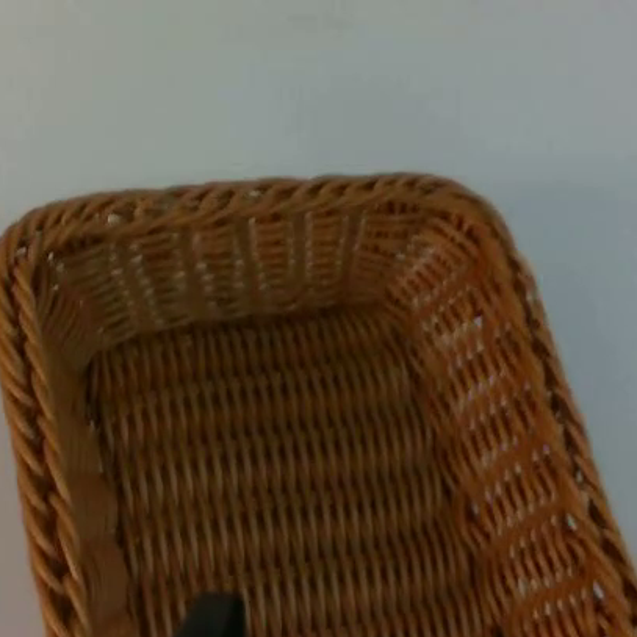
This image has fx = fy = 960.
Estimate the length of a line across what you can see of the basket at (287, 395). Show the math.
True span ≈ 18.5 cm
Edges: (19, 485), (590, 458)
Span in pixels = √((590 - 19)² + (485 - 458)²) = 572 px
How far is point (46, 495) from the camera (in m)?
0.277
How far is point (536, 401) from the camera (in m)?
0.333
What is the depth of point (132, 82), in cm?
42.9
